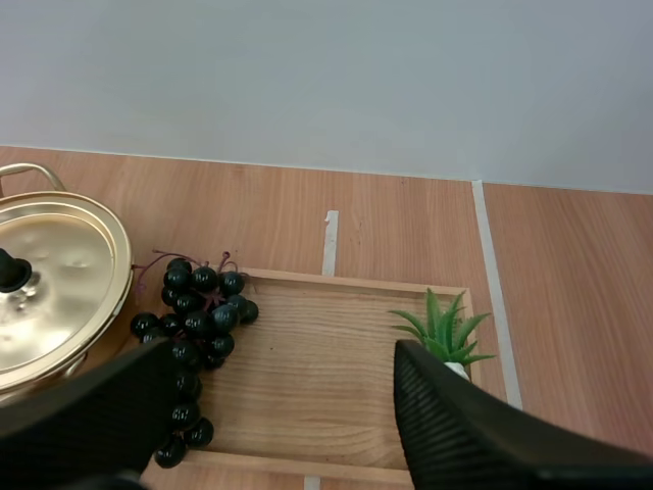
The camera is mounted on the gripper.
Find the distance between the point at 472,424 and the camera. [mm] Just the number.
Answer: 67
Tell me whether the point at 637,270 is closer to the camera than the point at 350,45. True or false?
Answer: false
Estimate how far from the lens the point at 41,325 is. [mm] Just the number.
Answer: 277
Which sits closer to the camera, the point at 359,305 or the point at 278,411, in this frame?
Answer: point at 278,411
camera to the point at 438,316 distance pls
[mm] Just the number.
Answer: 299
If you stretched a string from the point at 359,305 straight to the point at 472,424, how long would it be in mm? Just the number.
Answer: 295
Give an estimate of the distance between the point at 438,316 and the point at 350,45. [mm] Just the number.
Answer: 234
